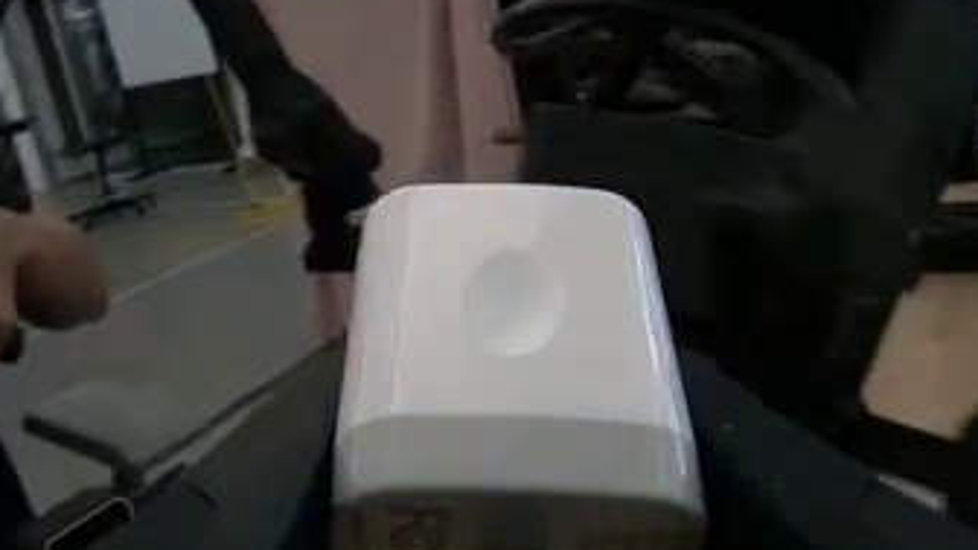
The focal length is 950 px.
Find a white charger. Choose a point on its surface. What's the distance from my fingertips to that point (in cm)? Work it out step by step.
Where the fingertips would meet: at (491, 397), depth ≈ 10.9 cm
White charger: at (516, 467), depth ≈ 7.9 cm
Ahead = object depth - fingertip depth = 7.9 - 10.9 = -3.0 cm
Right of the fingertips ≈ -0.1 cm
Down from the fingertips ≈ 0.1 cm
Distance = sqrt(ahead^2 + right^2 + down^2) = sqrt((-3.0)^2 + (-0.1)^2 + 0.1^2) = 3.0 cm
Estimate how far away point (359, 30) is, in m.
2.695
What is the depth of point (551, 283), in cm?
9.3
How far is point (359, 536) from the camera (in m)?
0.080
